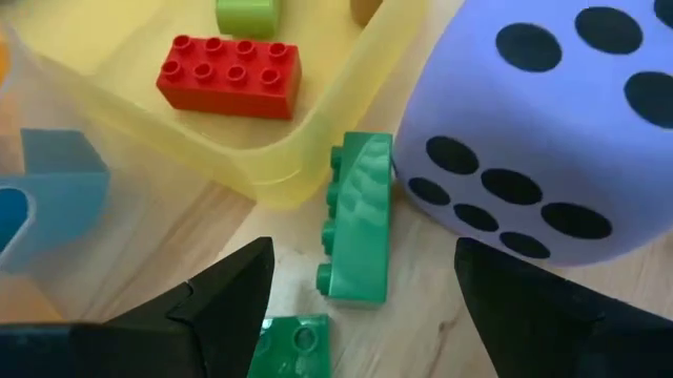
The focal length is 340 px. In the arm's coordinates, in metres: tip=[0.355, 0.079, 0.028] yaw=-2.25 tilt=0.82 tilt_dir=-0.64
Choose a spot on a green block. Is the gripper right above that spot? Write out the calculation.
Green block: pixel (358, 226)
Spot straight below the gripper: (369, 257)
Gap right in the picture ≈ -0.004 m
Gap up in the picture ≈ 0.011 m
Picture right, in the arm's axes = (cos(yaw), sin(yaw)) = (cos(-2.25), sin(-2.25)) = (-0.628, -0.778)
Picture up, in the arm's axes = (-sin(yaw), cos(yaw)) = (0.778, -0.628)
Move = gap right × picture right + gap up × picture up = -0.004 × (-0.628, -0.778) + 0.011 × (0.778, -0.628) = (0.011, -0.004) m
New position = tip + move = (0.355, 0.079) + (0.011, -0.004) = (0.366, 0.075) m
Distance to move = √(0.011² + (-0.004)²) = 0.012 m
Lined up (within 0.02 m)? 0.012 < 0.02, so yes
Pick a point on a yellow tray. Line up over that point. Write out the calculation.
Yellow tray: pixel (263, 168)
Spot straight below the gripper: (369, 257)
Gap right in the picture ≈ -0.032 m
Gap up in the picture ≈ 0.020 m
Picture right, in the arm's axes = (cos(yaw), sin(yaw)) = (cos(-2.25), sin(-2.25)) = (-0.628, -0.778)
Picture up, in the arm's axes = (-sin(yaw), cos(yaw)) = (0.778, -0.628)
Move = gap right × picture right + gap up × picture up = -0.032 × (-0.628, -0.778) + 0.020 × (0.778, -0.628) = (0.036, 0.012) m
New position = tip + move = (0.355, 0.079) + (0.036, 0.012) = (0.391, 0.091) m
Distance to move = √(0.036² + 0.012²) = 0.038 m
Lined up before the move (within 0.02 m)? 0.038 ≥ 0.02, so no
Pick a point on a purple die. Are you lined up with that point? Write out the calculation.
Purple die: pixel (547, 126)
Spot straight below the gripper: (369, 257)
Gap right in the picture ≈ 0.041 m
Gap up in the picture ≈ 0.016 m
Picture right, in the arm's axes = (cos(yaw), sin(yaw)) = (cos(-2.25), sin(-2.25)) = (-0.628, -0.778)
Picture up, in the arm's axes = (-sin(yaw), cos(yaw)) = (0.778, -0.628)
Move = gap right × picture right + gap up × picture up = 0.041 × (-0.628, -0.778) + 0.016 × (0.778, -0.628) = (-0.013, -0.042) m
New position = tip + move = (0.355, 0.079) + (-0.013, -0.042) = (0.342, 0.037) m
Distance to move = √((-0.013)² + (-0.042)²) = 0.044 m
Lined up (within 0.02 m)? 0.044 ≥ 0.02, so no
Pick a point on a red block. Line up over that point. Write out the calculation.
Red block: pixel (229, 76)
Spot straight below the gripper: (369, 257)
Gap right in the picture ≈ -0.061 m
Gap up in the picture ≈ 0.088 m
Picture right, in the arm's axes = (cos(yaw), sin(yaw)) = (cos(-2.25), sin(-2.25)) = (-0.628, -0.778)
Picture up, in the arm's axes = (-sin(yaw), cos(yaw)) = (0.778, -0.628)
Move = gap right × picture right + gap up × picture up = -0.061 × (-0.628, -0.778) + 0.088 × (0.778, -0.628) = (0.107, -0.008) m
New position = tip + move = (0.355, 0.079) + (0.107, -0.008) = (0.462, 0.071) m
Distance to move = √(0.107² + (-0.008)²) = 0.107 m
Lined up before the move (within 0.02 m)? 0.107 ≥ 0.02, so no
